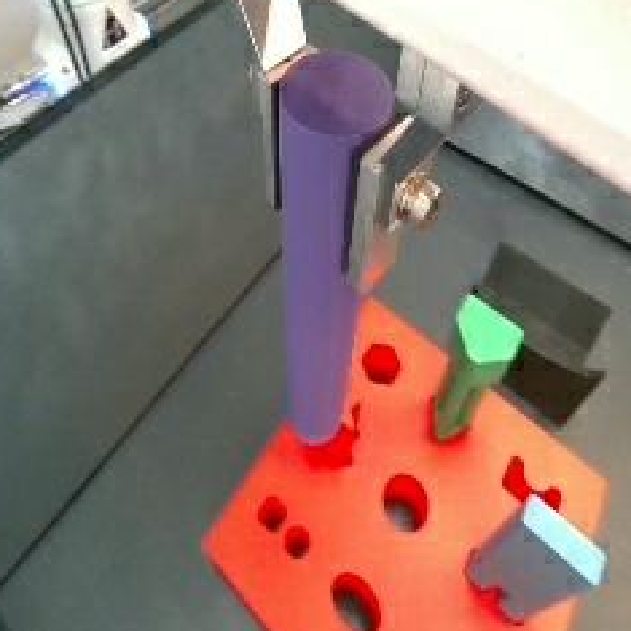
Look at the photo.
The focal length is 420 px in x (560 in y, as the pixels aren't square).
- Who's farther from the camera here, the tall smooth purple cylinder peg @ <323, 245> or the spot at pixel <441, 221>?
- the spot at pixel <441, 221>
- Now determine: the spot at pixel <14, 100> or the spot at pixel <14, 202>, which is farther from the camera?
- the spot at pixel <14, 100>
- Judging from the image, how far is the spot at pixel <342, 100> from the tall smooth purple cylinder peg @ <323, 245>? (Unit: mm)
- 38 mm
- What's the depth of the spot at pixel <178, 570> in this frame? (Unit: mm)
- 352 mm
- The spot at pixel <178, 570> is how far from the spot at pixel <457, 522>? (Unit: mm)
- 231 mm
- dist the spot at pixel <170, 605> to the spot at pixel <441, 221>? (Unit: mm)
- 436 mm
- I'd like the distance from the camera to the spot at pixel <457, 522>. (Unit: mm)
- 326 mm
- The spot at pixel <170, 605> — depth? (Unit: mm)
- 341 mm
